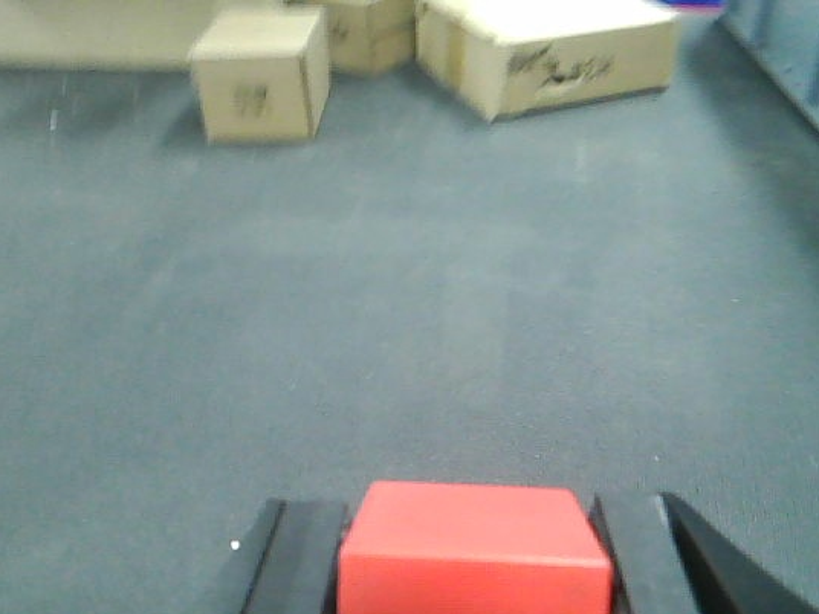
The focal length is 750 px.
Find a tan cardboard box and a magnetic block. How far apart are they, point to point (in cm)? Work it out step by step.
Tan cardboard box: pixel (514, 57), depth ≈ 81.9 cm
Magnetic block: pixel (477, 587), depth ≈ 9.2 cm
Offset across the image ≈ 34.2 cm
Depth offset = 81.9 - 9.2 = 72.7 cm
Total distance = √(offset across the image² + depth offset²) = √(34.2² + 72.7²) = 80.3 cm
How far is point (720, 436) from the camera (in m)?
0.465
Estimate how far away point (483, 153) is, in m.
0.784
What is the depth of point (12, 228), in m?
0.671
